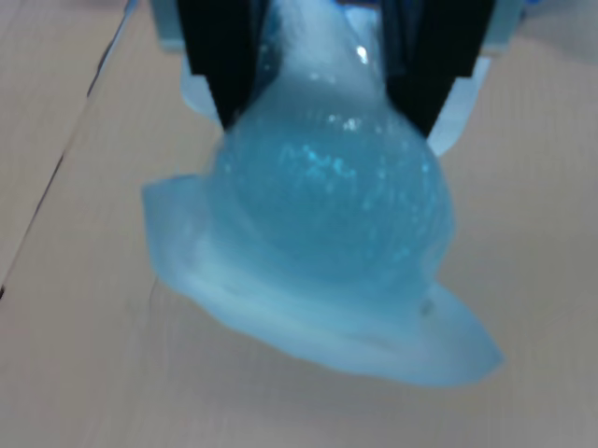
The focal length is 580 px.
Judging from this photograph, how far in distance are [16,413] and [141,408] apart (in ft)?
0.176

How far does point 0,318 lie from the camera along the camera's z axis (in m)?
0.276

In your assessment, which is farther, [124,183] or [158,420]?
[124,183]

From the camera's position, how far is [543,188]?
13.03 inches

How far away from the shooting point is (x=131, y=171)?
1.071ft

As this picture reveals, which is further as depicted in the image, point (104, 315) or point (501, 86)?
point (501, 86)

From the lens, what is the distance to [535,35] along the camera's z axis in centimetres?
40.3

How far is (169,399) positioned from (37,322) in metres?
0.075

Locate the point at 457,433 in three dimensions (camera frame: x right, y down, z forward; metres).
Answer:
(0.069, 0.093, 0.256)

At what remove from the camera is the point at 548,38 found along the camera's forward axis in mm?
401

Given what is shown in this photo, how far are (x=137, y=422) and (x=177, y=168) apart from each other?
0.140m

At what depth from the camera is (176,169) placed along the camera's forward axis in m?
0.329

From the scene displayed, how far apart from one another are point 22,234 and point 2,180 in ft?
0.130

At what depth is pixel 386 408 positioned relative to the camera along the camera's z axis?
26.1cm

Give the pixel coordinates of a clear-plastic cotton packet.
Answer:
(327, 233)

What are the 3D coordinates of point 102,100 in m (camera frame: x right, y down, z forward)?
(-0.121, -0.075, 0.355)

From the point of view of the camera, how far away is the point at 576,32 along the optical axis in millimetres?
406

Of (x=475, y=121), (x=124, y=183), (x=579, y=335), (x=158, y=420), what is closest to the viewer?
(x=158, y=420)
